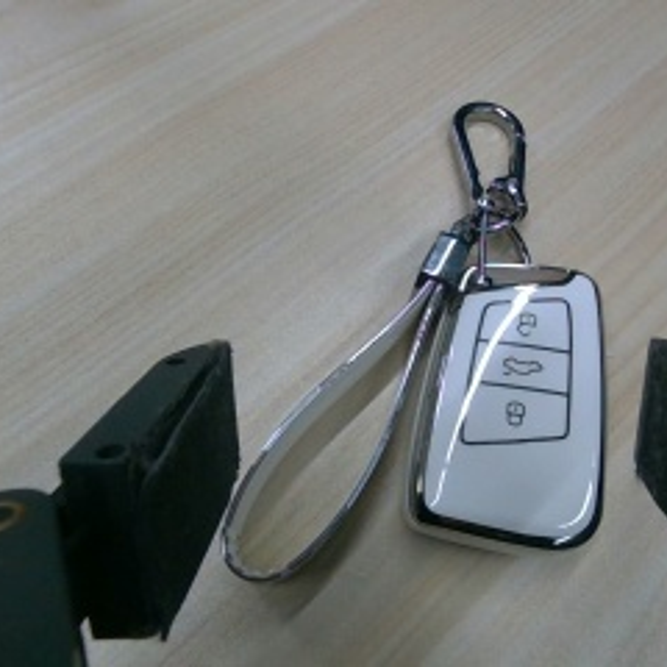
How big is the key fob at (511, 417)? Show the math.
Physical span ≈ 6.5 cm
Edge pixels: (499, 549), (526, 267)
Span in the image = √((526 - 499)² + (549 - 267)²) = 283 px
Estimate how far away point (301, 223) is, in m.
0.160
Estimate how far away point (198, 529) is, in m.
0.080
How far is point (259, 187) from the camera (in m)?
0.164
